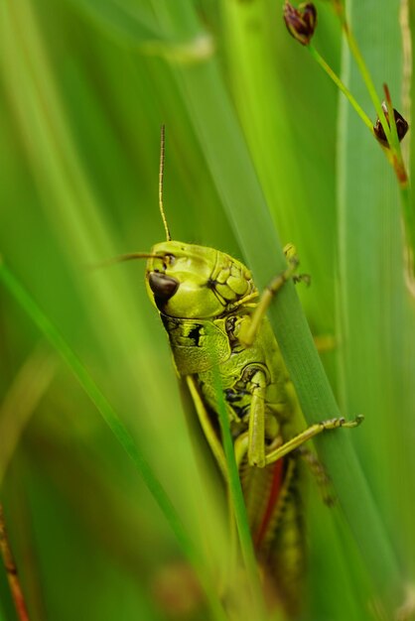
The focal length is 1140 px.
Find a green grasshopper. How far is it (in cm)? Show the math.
Location: (246, 378)
Edges: (163, 128), (294, 608)
Size in pixels = sqrt((294 - 163)^2 + (608 - 128)^2) = 498 px
True size ≈ 3.2 cm
Distance from the camera = focal length * true size / size in pixels = 1140 * 3.2 / 498 = 7.3 cm
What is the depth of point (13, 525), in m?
0.09
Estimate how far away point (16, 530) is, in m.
0.09
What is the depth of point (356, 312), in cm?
6.4
